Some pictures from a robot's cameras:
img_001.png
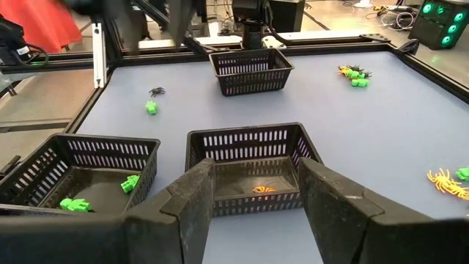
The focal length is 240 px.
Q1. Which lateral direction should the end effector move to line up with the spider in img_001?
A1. left

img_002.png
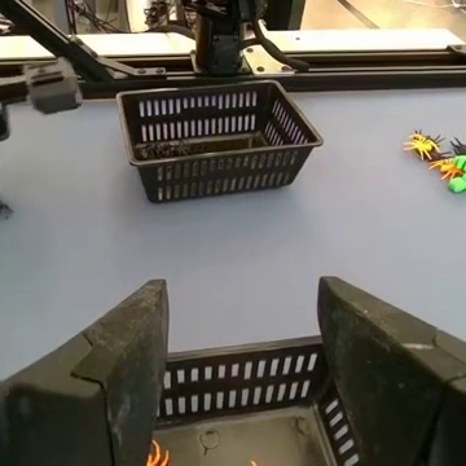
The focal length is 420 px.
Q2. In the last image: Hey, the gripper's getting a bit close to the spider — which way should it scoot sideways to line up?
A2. right

